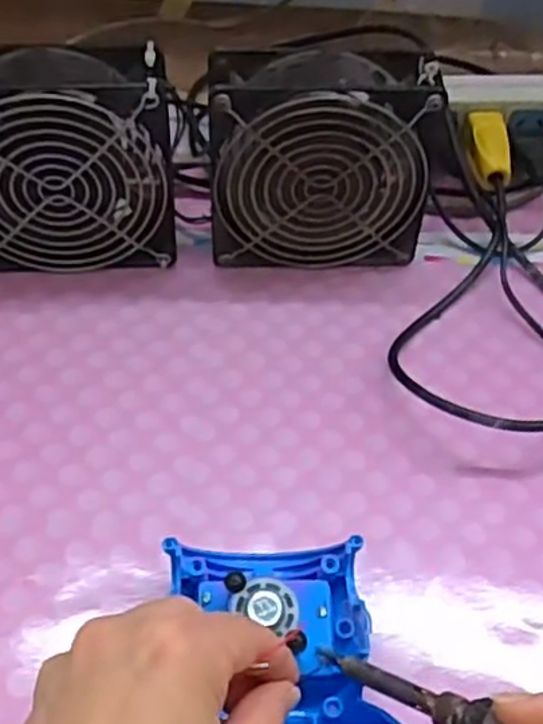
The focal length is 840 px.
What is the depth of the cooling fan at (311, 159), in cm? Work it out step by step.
Edge pixels: (209, 157), (430, 157)
Physical size ≈ 12.1 cm
Size in the image = 430 − 209 = 221 px
Distance = focal length × physical size ÷ size in the image = 840 × 12.1 ÷ 221 = 46.0 cm
